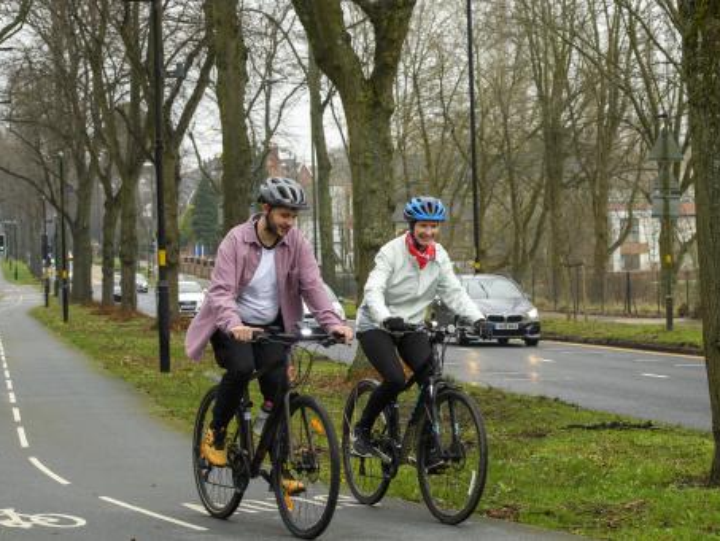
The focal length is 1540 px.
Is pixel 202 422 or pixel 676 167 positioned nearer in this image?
pixel 202 422

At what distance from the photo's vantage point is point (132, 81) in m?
41.7

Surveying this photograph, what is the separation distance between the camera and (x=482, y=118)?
63.3 metres

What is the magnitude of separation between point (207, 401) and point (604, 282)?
154ft

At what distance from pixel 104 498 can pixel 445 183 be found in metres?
59.7

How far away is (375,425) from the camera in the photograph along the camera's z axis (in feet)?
29.9

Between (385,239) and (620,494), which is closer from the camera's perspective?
(620,494)

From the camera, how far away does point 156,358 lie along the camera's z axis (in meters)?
27.1

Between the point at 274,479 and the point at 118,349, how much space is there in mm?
22637

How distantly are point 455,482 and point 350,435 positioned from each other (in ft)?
3.06

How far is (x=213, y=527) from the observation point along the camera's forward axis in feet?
29.1

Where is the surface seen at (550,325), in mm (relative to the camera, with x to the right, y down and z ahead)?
(4778, 1374, 38474)

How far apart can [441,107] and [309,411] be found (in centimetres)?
5755

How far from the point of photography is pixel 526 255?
67.6 metres

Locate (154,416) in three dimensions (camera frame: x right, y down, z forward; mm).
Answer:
(-2195, 1558, 16569)

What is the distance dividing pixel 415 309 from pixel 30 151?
202 ft

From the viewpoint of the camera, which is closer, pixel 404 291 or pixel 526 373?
pixel 404 291

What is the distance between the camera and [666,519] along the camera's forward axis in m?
8.32

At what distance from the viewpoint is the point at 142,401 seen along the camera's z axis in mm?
18440

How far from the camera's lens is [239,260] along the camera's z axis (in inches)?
335

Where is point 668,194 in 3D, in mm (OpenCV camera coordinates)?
(6216, -1523, 30899)

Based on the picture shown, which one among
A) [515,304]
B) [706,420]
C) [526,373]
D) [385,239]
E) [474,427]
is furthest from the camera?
[515,304]

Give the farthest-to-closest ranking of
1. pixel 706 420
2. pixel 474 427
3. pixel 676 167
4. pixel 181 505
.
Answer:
pixel 676 167 → pixel 706 420 → pixel 181 505 → pixel 474 427
